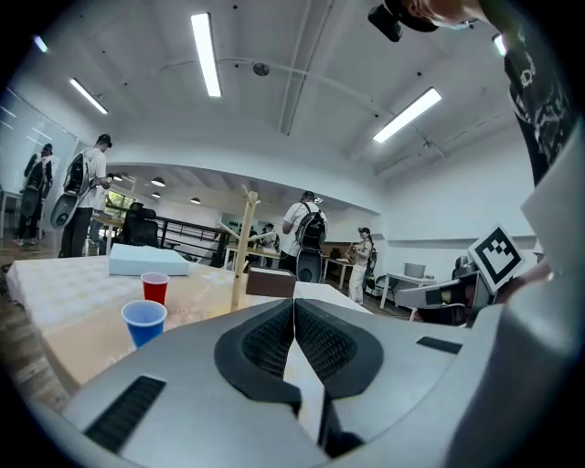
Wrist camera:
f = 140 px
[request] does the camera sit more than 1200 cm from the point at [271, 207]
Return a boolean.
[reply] False
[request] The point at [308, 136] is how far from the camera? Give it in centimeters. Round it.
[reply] 315 cm
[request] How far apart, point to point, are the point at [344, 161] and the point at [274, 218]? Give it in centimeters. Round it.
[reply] 298 cm
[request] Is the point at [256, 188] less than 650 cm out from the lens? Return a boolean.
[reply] True
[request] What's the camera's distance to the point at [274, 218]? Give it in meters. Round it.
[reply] 5.03 m
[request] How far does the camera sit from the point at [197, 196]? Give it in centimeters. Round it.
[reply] 421 cm
